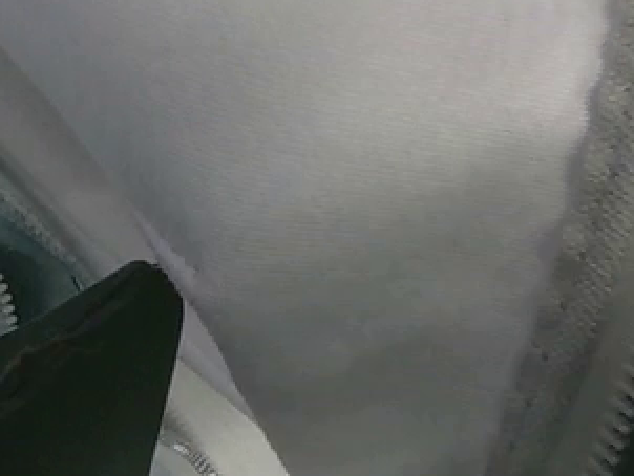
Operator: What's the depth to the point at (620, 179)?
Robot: ~10.1 cm
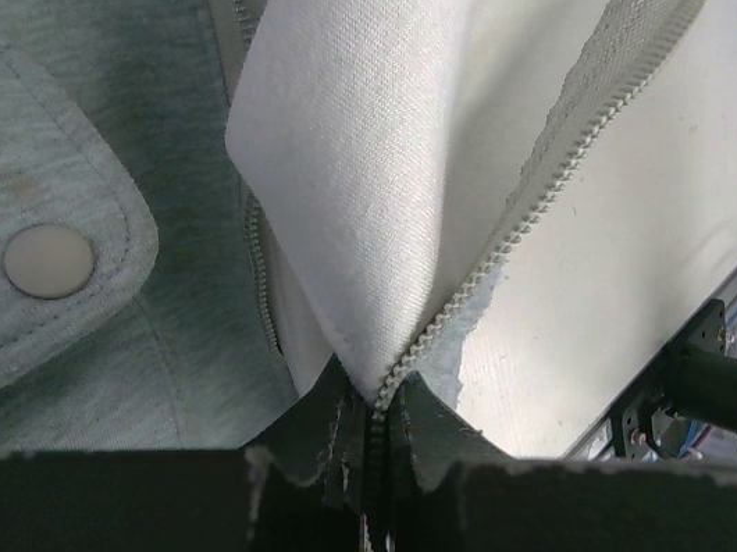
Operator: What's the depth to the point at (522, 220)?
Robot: ~12.0 cm
